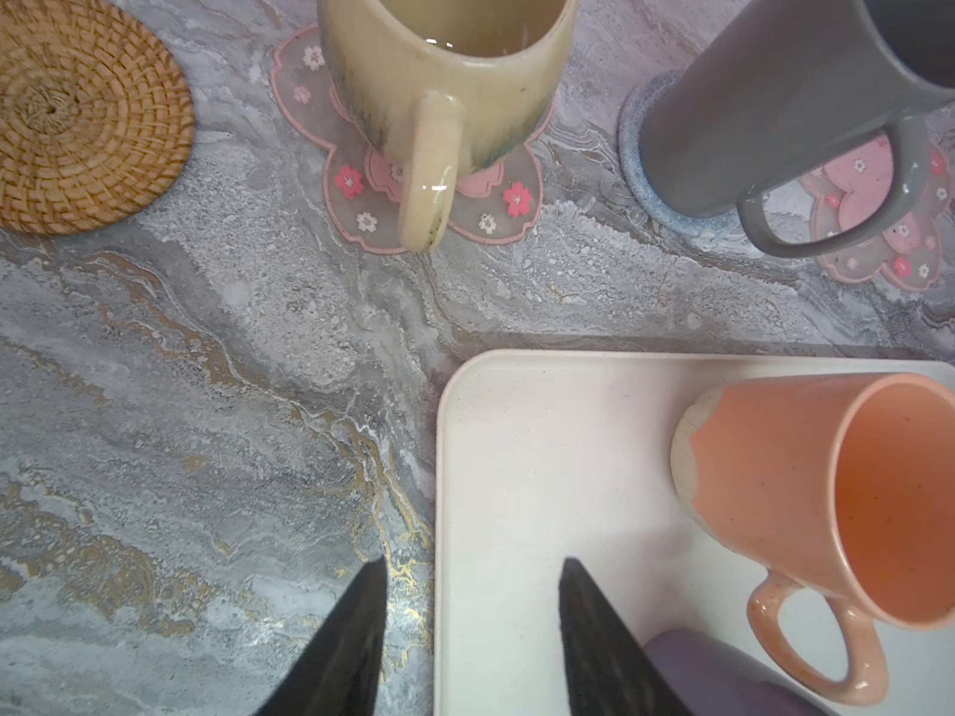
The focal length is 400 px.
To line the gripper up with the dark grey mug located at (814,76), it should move 5.4 in right and 4.2 in up.
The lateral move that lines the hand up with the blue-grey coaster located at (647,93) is 4.5 in right.
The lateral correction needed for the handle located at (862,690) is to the right.
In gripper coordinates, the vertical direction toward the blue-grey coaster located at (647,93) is up.
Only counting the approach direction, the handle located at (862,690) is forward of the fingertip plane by 0.8 in.
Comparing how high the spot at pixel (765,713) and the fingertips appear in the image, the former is lower.
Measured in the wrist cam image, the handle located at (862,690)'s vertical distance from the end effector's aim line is 3.5 in down.
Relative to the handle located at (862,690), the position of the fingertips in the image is higher.
